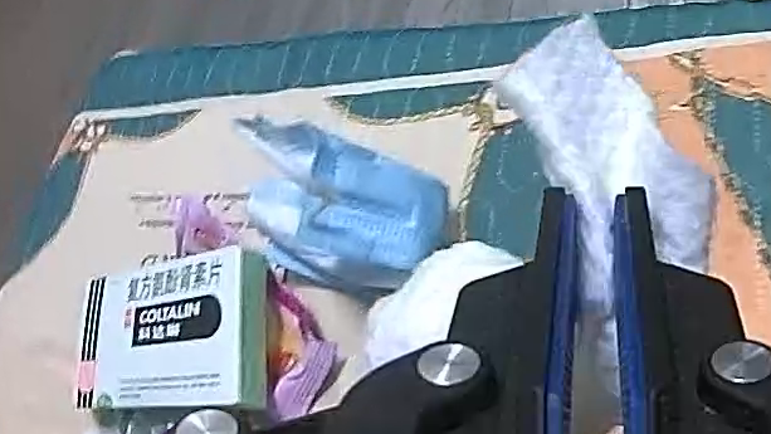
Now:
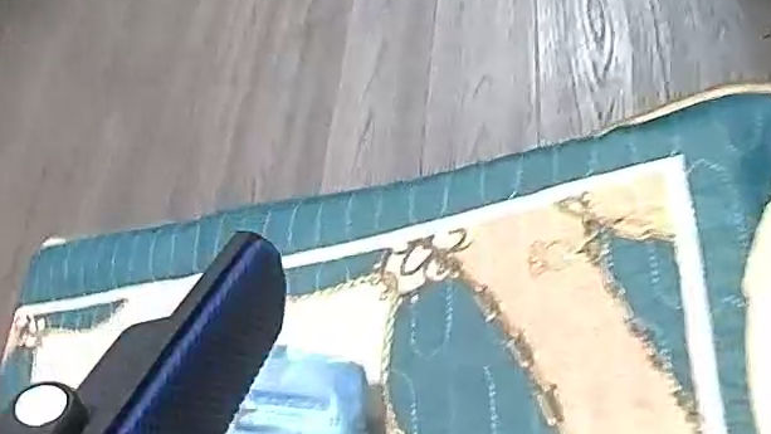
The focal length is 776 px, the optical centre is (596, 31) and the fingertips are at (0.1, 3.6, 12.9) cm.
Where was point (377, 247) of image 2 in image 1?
[477, 79]
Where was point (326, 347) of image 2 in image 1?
[414, 162]
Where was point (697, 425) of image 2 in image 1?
out of view
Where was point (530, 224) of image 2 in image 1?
[637, 73]
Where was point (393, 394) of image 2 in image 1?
[470, 223]
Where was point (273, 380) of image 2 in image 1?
[359, 182]
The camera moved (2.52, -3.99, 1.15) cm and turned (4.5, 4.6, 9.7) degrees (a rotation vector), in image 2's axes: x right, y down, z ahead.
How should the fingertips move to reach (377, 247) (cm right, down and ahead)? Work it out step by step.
In image 1: (477, 79)
Lens distortion: too large to triangulate
Depth by eye ≈ 35.7 cm
Right of the camera ≈ -10.6 cm
Down from the camera ≈ 10.5 cm
From the fingertips = (right, down, depth) - fingertips = (-10.6, 10.5, 35.7) - (0.1, 3.6, 12.9) = (-10.7, 6.9, 22.8) cm
Would closing now pinch that exact spot? no
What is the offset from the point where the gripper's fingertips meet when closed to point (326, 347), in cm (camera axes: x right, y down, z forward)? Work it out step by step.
In image 1: (414, 162)
Lens distortion: too large to triangulate
Depth by eye ≈ 33.1 cm
Right of the camera ≈ -12.8 cm
Down from the camera ≈ 15.0 cm
From the fingertips = (right, down, depth) - fingertips = (-12.8, 15.0, 33.1) - (0.1, 3.6, 12.9) = (-12.9, 11.4, 20.2) cm
Would closing now pinch that exact spot? no
